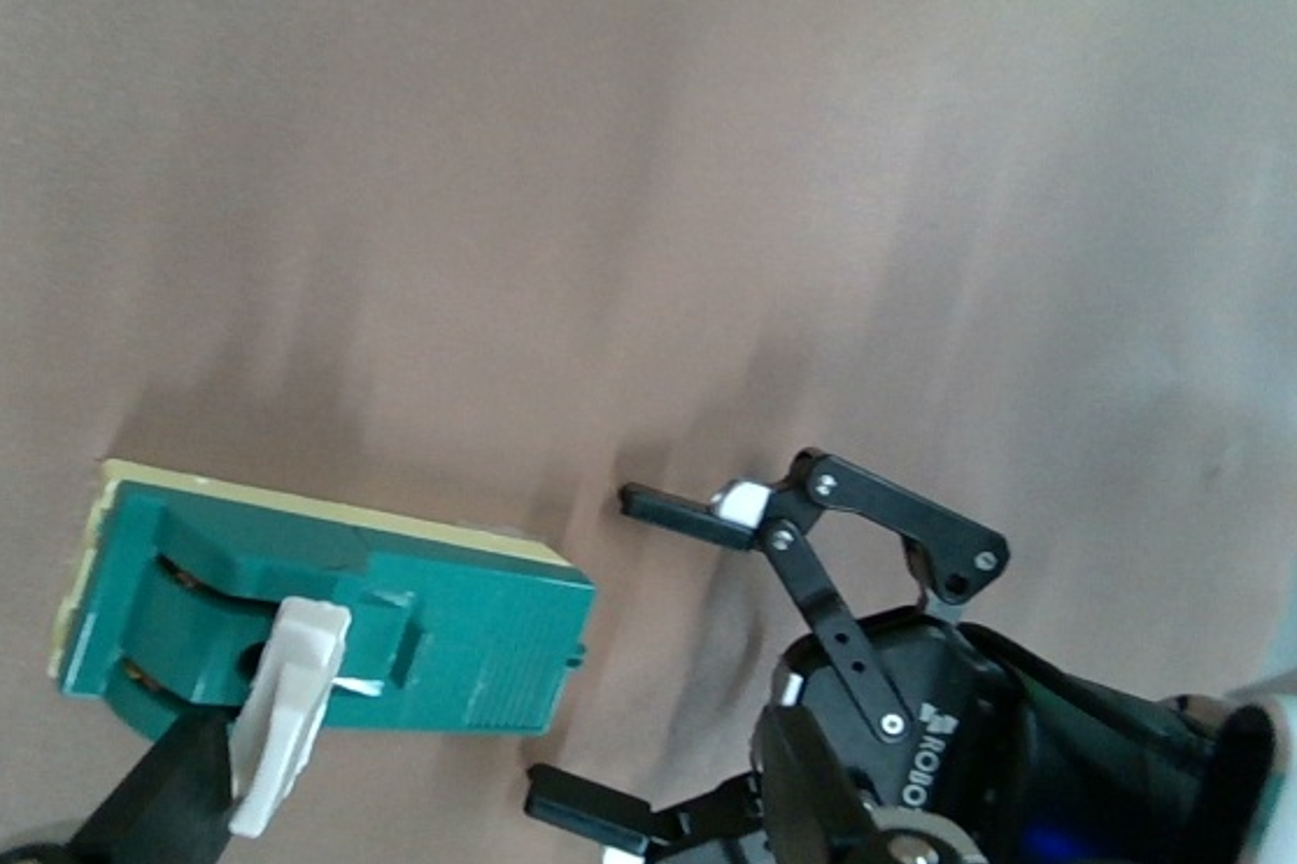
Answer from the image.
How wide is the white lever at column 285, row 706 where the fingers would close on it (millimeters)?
13 millimeters
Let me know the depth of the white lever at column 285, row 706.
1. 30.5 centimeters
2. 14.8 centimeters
2. 14.8 centimeters
